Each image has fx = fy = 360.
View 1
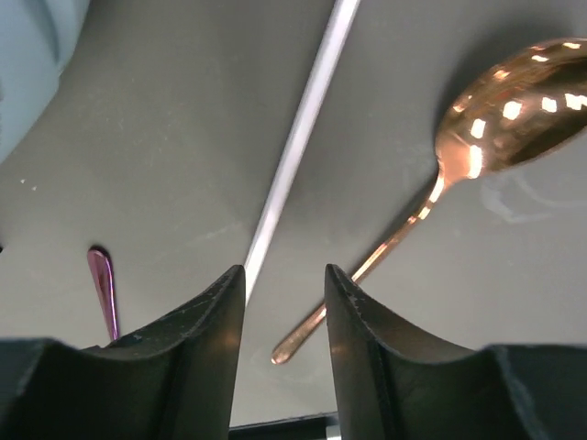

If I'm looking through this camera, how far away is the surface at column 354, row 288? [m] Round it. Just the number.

0.11

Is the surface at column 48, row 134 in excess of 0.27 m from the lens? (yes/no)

no

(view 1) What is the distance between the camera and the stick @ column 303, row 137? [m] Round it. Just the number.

0.13

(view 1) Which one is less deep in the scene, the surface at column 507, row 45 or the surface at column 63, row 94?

surface at column 507, row 45

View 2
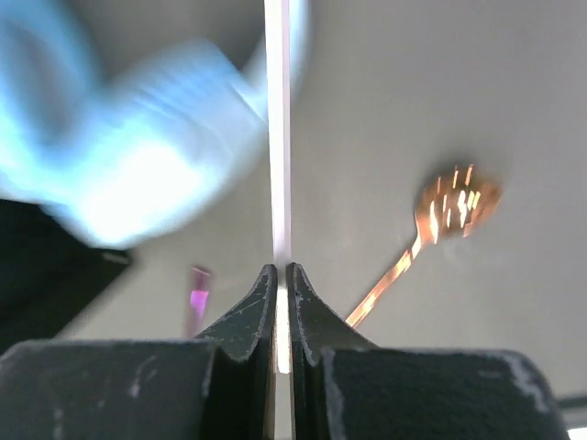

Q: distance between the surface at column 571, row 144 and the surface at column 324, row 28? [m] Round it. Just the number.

0.16

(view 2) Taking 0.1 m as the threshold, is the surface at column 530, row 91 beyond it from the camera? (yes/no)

yes

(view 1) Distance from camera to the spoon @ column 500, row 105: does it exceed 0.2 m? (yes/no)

no

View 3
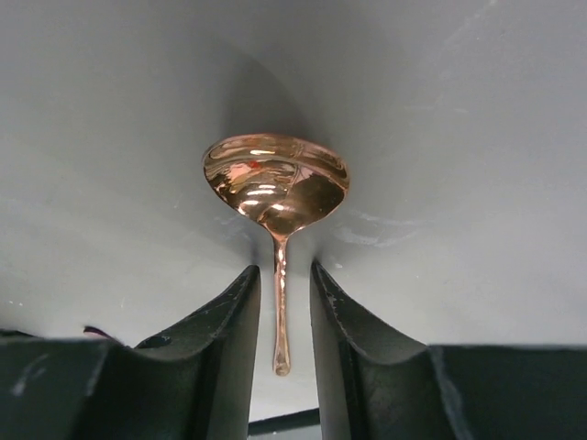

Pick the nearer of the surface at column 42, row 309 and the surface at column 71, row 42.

surface at column 71, row 42

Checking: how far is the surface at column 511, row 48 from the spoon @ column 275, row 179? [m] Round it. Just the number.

0.06

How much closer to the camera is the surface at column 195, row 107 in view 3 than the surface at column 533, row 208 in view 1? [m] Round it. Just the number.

0.05

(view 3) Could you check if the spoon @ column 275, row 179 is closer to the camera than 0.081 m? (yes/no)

no

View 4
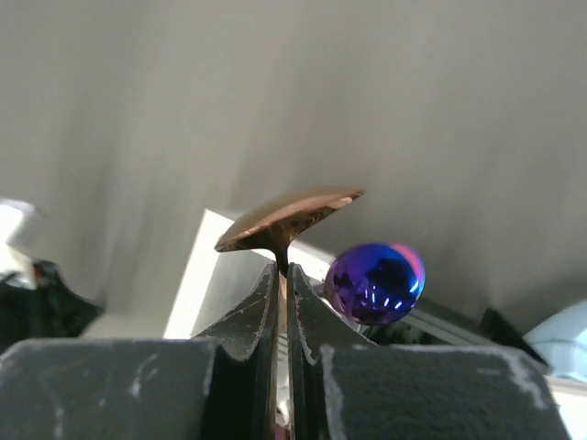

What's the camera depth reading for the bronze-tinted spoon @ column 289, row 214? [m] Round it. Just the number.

0.12

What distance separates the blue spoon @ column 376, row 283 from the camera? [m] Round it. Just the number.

0.17

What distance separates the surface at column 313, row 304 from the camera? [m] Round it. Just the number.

0.10

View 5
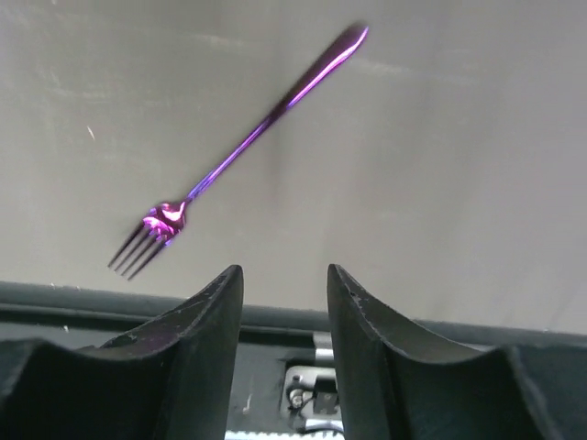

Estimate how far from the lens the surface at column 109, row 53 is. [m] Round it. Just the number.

0.20

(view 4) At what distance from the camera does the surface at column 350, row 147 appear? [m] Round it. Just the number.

0.34

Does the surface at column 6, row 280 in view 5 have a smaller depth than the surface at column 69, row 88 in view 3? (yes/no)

no

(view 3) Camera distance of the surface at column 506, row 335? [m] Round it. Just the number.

0.18

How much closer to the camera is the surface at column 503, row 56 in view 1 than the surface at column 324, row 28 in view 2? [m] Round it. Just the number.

0.10

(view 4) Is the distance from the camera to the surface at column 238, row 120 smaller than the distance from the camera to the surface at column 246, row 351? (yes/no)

no

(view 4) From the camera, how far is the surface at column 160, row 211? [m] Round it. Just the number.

0.41

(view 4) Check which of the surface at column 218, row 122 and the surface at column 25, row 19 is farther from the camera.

surface at column 25, row 19

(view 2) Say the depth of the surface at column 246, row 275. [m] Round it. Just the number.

0.28

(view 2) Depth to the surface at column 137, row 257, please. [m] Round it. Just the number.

0.29

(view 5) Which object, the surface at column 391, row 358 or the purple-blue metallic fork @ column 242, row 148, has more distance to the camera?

purple-blue metallic fork @ column 242, row 148

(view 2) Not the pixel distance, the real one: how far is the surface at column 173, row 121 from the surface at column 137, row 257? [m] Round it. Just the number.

0.18

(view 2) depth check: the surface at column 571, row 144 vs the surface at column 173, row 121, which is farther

surface at column 571, row 144

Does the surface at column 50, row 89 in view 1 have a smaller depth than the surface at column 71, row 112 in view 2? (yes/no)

yes

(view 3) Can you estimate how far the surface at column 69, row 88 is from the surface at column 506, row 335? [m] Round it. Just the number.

0.21

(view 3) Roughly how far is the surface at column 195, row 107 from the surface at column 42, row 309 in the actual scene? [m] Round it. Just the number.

0.18

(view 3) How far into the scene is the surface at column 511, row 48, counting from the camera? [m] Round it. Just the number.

0.08

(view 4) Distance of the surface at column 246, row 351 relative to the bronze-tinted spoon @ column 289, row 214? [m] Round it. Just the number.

0.06

